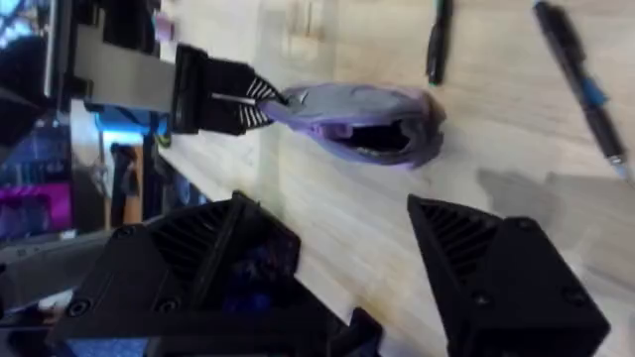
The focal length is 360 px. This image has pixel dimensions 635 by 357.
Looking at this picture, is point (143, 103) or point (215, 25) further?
point (215, 25)

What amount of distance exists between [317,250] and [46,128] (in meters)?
1.499

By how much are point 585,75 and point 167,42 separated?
2.867 ft

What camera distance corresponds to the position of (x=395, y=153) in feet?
1.117

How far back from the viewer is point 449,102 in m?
0.348

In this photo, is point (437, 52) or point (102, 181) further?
point (102, 181)

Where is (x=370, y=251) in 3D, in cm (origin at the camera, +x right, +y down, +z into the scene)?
(6.0, 9.6, 44.7)

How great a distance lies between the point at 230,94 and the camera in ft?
1.391

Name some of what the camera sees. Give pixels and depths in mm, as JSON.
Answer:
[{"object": "bag", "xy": [369, 118], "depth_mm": 321}]

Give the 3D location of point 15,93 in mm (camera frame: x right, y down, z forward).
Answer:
(-281, -73, 332)

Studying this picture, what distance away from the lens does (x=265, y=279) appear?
626mm

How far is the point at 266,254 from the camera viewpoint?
613mm

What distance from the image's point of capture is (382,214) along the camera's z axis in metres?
0.427

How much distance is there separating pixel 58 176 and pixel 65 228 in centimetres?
34.8

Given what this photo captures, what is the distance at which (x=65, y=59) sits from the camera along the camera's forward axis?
29.4 centimetres

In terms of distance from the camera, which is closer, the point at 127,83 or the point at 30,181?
the point at 127,83

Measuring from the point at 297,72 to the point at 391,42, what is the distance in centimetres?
16.8

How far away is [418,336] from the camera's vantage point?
40.6 cm
